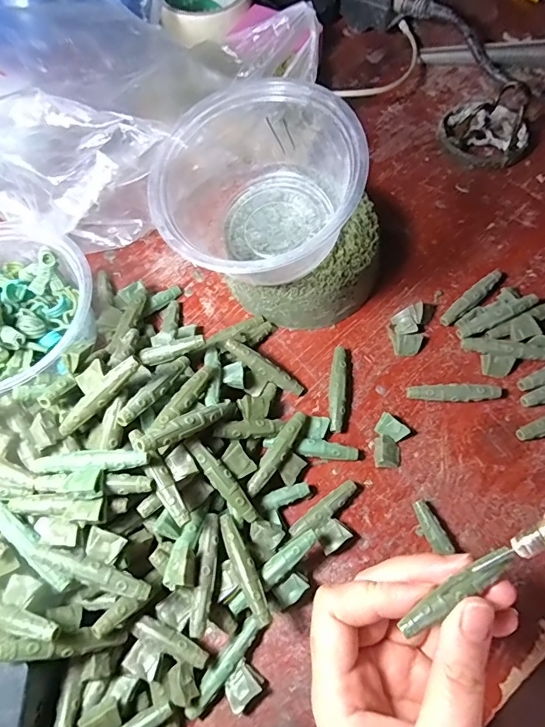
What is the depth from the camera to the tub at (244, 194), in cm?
26.0
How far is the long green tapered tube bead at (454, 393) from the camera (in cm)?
28.3
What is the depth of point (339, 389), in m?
0.28
